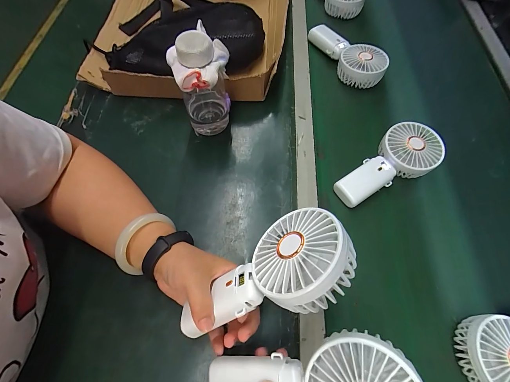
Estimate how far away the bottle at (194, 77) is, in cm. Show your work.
Opposite edges: (184, 31), (223, 131)
Physical size ≈ 15.6 cm
Size in the image = √((223 - 184)² + (131 - 31)²) = 107 px
Focal length ≈ 250 px
Depth = focal length × physical size / size in the image = 250 × 15.6 / 107 = 36.4 cm
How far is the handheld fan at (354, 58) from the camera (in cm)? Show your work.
Opposite edges: (307, 36), (387, 69)
Physical size ≈ 17.7 cm
Size in the image = √((387 - 307)² + (69 - 36)²) = 87 px
Depth = focal length × physical size / size in the image = 250 × 17.7 / 87 = 50.9 cm
